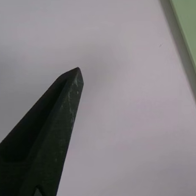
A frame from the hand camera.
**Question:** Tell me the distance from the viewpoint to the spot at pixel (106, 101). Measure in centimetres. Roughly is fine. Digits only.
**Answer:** 26

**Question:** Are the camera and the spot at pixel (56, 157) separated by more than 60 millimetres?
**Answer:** Yes

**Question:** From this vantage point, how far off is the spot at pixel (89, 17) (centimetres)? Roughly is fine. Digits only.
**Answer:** 26

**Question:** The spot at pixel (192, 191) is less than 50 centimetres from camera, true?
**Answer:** Yes

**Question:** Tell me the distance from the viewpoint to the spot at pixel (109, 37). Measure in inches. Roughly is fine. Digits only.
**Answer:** 10

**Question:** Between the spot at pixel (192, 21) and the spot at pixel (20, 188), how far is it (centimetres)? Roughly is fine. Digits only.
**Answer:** 23

